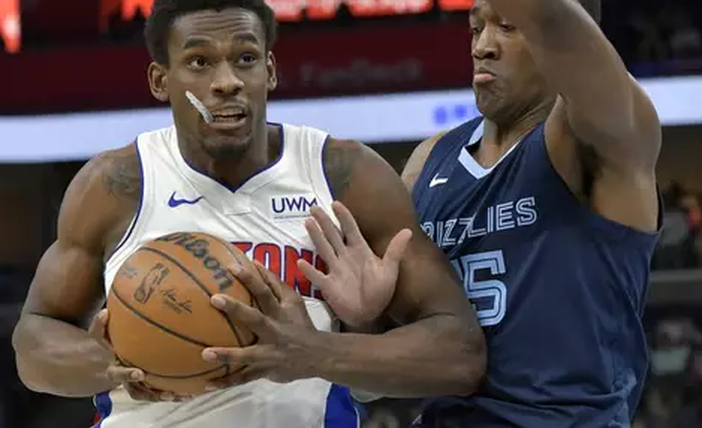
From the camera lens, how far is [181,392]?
328cm

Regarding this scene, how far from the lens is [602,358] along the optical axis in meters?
3.72

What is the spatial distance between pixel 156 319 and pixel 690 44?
49.5ft

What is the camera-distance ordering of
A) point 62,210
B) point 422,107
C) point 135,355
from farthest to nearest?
1. point 422,107
2. point 62,210
3. point 135,355

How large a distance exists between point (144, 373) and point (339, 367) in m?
0.44

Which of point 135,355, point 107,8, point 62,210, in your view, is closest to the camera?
point 135,355

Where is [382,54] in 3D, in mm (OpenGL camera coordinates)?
(369, 1871, -17582)

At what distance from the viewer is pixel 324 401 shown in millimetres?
3796

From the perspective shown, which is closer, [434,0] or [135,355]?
[135,355]

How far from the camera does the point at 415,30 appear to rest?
17.5 m

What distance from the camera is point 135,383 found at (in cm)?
328

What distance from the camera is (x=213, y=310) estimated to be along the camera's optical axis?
10.5 ft

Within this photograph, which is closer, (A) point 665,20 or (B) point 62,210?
(B) point 62,210

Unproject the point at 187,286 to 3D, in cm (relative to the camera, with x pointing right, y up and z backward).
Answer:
(-35, -16, -324)

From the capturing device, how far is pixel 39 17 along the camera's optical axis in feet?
66.2

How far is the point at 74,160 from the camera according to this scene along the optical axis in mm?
18644

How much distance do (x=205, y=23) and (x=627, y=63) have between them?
46.3 ft

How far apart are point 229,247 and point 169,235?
19cm

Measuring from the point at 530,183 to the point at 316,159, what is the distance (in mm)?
558

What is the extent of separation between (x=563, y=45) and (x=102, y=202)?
1.24 meters

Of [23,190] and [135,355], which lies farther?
[23,190]

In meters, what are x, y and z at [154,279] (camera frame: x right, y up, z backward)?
(-0.43, -0.14, -3.29)

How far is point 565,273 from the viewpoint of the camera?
12.2 feet
